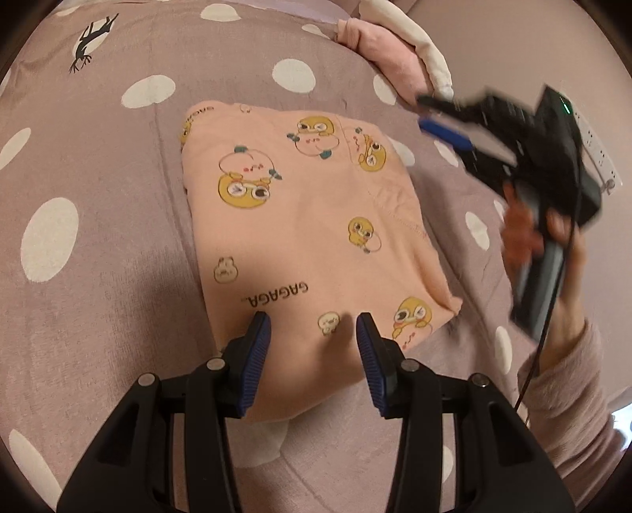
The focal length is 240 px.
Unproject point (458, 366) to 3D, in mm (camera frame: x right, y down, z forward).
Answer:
(137, 103, 187)

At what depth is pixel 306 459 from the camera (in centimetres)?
10.6

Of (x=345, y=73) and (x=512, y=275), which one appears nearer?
(x=512, y=275)

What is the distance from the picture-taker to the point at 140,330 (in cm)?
10.1

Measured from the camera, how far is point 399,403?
0.06 meters

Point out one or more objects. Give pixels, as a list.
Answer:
- mauve bedspread [99, 177]

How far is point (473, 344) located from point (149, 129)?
1.247 ft

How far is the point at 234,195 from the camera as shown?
136 mm

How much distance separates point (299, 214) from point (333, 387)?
106 mm

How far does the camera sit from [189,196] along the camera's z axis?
13.6cm

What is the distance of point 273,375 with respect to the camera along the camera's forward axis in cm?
11.5

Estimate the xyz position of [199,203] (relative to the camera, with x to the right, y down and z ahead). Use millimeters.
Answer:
(-69, -33, 130)

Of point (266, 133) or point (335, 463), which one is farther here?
point (266, 133)

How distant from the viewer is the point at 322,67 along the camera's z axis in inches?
10.90

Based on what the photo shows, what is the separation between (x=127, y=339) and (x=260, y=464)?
0.10 metres

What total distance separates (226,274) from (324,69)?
334 mm

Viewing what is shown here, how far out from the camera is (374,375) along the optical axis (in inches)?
3.15

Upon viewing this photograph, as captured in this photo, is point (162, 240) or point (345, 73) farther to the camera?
point (345, 73)
